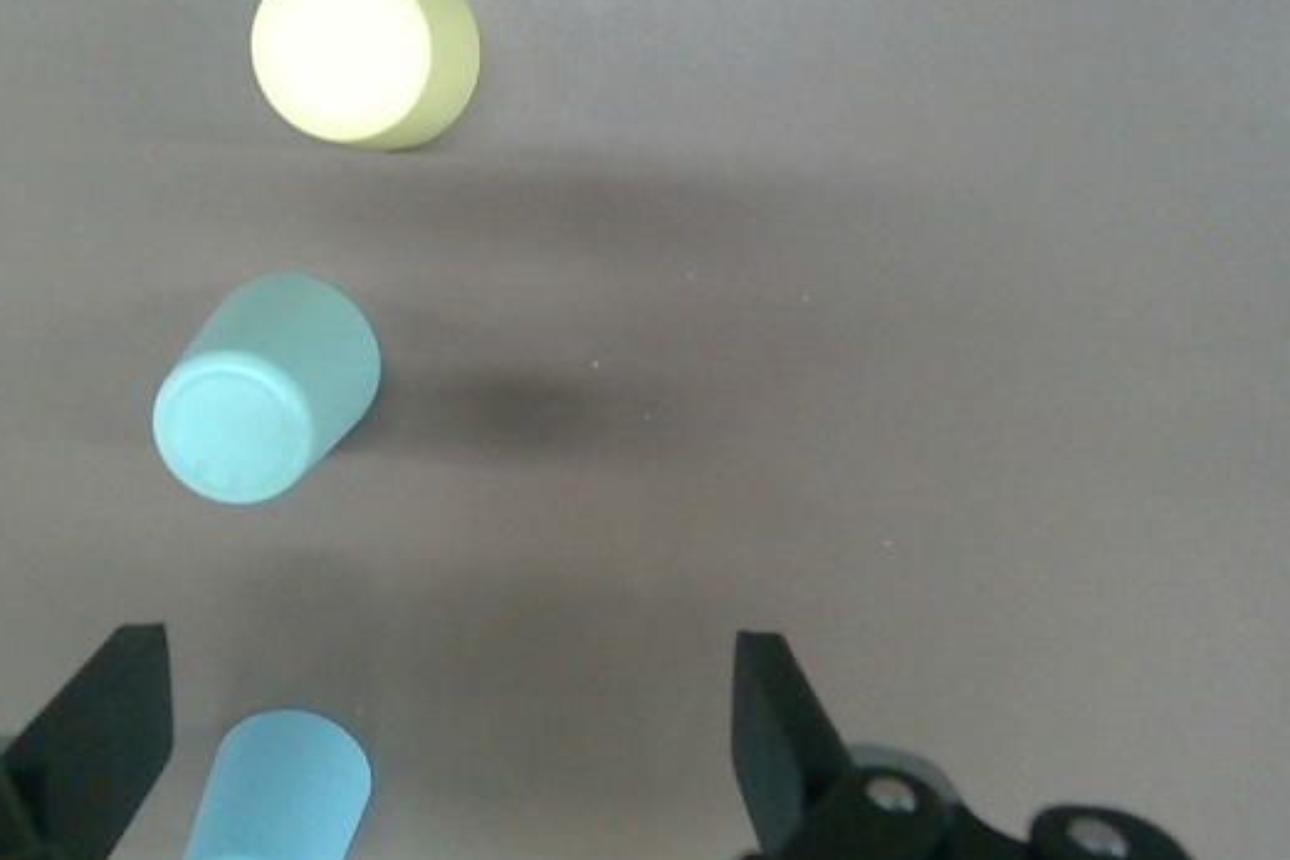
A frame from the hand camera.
With the gripper opened to 3.9 cm, will the light blue cup at [280, 374] fit between the fingers? Answer: nope
What's the range from the camera to the light blue cup at [280, 374]? In centimeters, please. Just the number. Answer: 32.3
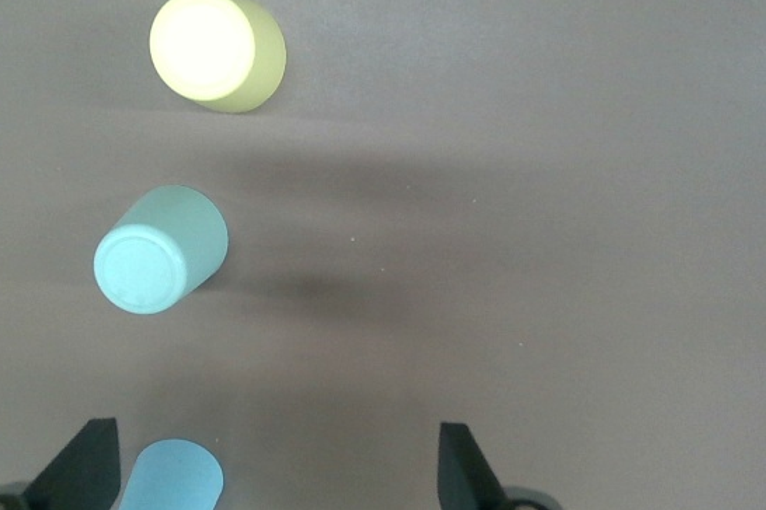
What's the range from the camera to the light blue cup at [166, 245]? In centimeters, please. Just the number. Answer: 31.4
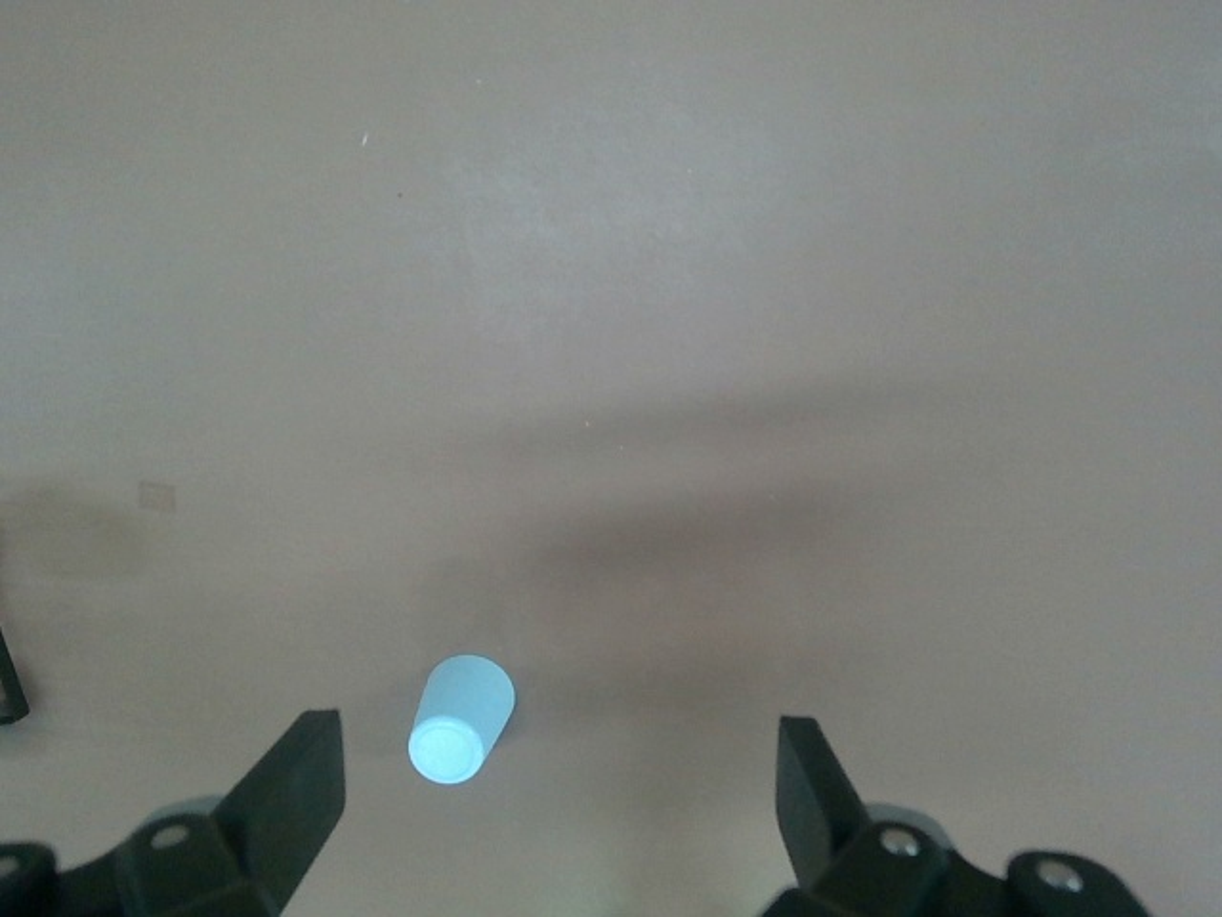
What's the range from the camera to the light blue cup? In centimeters, please. Just the number. Answer: 56.8
